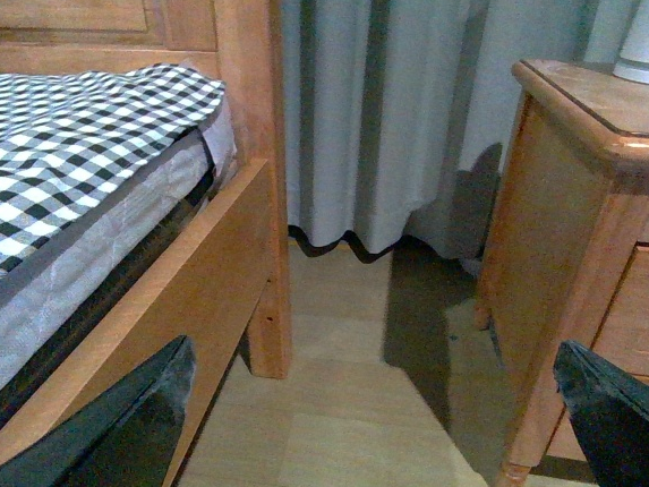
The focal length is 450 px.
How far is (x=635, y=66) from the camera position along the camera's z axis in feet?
1.739

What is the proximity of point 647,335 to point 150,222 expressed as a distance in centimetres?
46.1

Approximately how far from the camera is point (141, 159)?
0.328 meters

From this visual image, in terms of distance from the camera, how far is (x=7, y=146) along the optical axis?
0.294 metres

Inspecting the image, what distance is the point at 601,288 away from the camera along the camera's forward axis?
1.322 feet

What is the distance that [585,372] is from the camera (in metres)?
0.089

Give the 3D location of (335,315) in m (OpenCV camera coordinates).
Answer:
(0.023, 0.147, 0.918)

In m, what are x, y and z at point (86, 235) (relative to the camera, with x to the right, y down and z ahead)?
(-0.145, -0.005, 0.276)

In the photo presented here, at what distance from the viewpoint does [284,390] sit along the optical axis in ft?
2.427

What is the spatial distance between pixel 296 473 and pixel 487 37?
77.3 centimetres

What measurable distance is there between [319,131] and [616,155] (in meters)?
0.642

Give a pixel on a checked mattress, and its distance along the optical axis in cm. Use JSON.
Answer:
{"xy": [71, 129], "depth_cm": 32.7}

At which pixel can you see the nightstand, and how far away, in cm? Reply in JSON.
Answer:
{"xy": [582, 208], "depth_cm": 41.2}

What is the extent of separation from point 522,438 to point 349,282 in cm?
56.5

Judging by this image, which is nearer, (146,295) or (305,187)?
(146,295)

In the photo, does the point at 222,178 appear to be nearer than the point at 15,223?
No

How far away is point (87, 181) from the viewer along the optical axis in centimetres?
28.3

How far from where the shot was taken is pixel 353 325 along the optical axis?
892mm

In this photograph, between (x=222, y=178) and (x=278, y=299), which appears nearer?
(x=222, y=178)
